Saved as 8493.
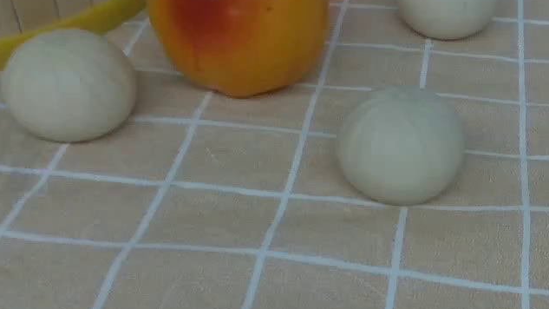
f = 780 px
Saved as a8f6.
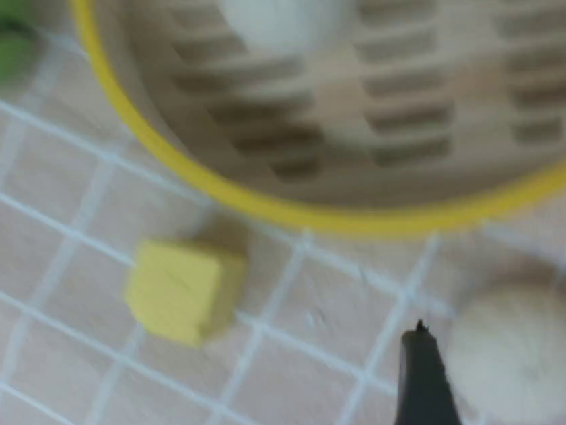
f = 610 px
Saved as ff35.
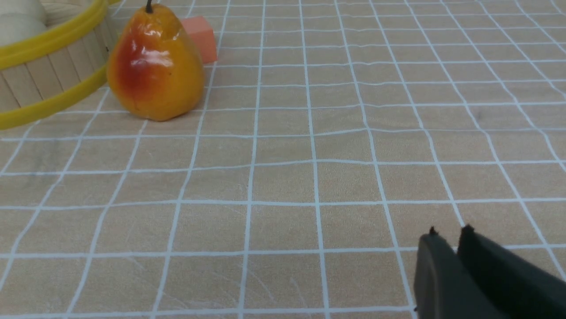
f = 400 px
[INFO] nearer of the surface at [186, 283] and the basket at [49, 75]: surface at [186, 283]
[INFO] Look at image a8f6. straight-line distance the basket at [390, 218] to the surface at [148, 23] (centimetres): 13.0
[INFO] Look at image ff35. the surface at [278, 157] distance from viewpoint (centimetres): 32.4
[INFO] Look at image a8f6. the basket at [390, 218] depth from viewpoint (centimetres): 19.3
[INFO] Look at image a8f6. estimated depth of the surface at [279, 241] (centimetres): 25.9
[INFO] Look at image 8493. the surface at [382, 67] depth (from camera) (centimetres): 39.1
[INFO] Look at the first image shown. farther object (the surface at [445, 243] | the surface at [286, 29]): surface at [286, 29]
